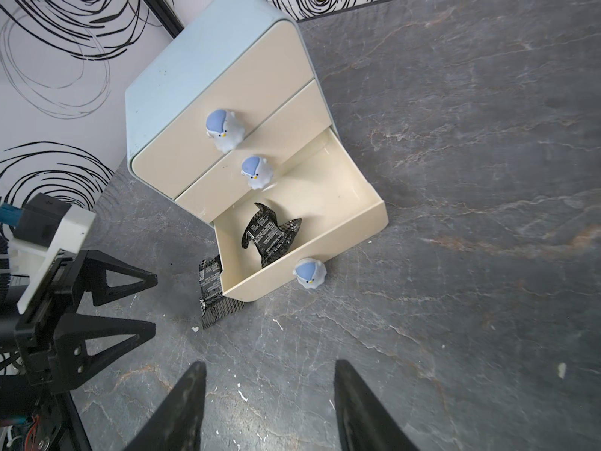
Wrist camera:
How far are the pincers' tips from the cream bottom drawer located at x=321, y=191? Use a full sentence.
Measured from the fingertips, the cream bottom drawer located at x=321, y=191 is 0.230 metres away.
